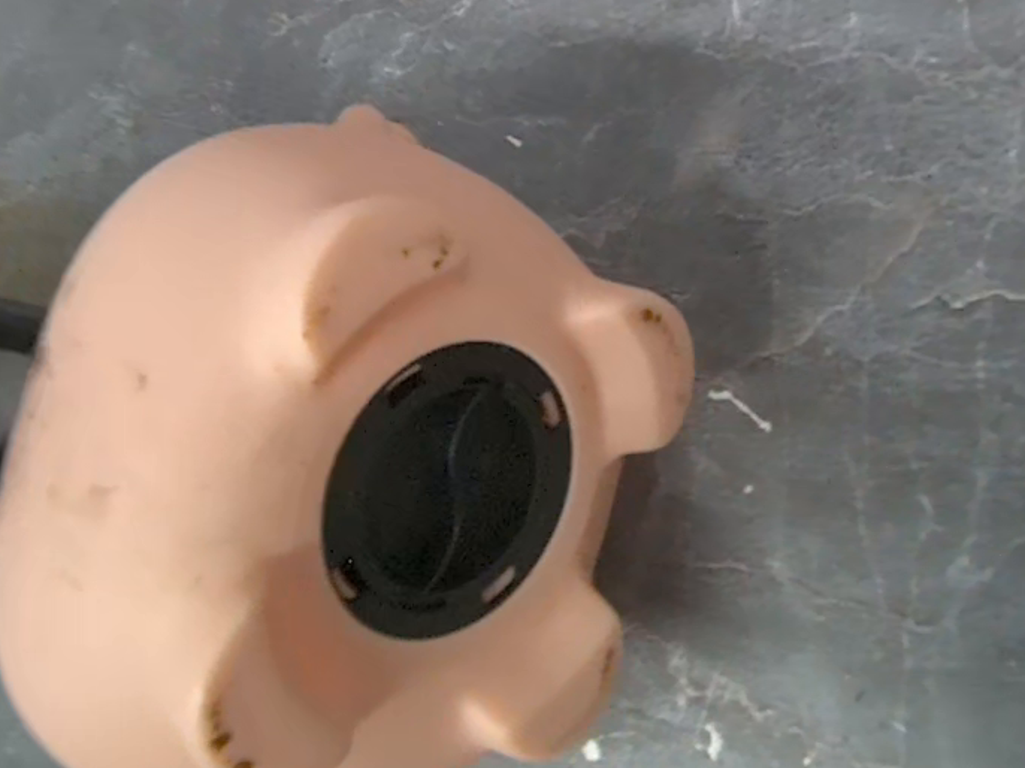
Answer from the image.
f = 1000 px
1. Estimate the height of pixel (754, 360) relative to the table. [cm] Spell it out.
zero centimetres
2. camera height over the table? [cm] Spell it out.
seventeen centimetres
